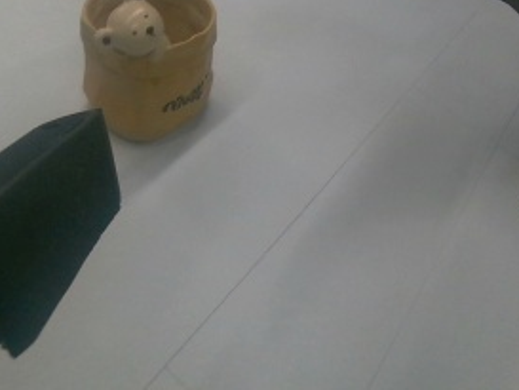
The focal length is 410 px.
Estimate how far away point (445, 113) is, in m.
0.374
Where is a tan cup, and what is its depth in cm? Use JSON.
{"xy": [151, 92], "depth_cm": 24.4}
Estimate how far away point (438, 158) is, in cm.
34.0
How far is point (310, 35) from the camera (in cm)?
39.1
